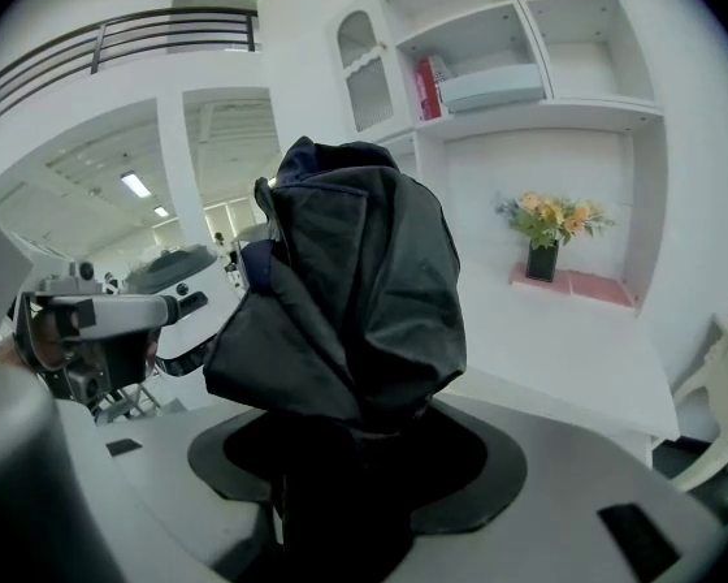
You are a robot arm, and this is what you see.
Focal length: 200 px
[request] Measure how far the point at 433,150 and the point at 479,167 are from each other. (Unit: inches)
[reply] They're about 7 in apart.
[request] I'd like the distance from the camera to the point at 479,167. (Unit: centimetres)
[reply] That's 60 cm.
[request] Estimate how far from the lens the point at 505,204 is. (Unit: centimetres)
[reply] Roughly 57 cm from the viewpoint.
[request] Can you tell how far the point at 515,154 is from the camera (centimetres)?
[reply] That's 49 cm.
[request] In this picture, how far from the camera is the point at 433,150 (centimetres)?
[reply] About 59 cm from the camera.
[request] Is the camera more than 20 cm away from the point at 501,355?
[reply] yes
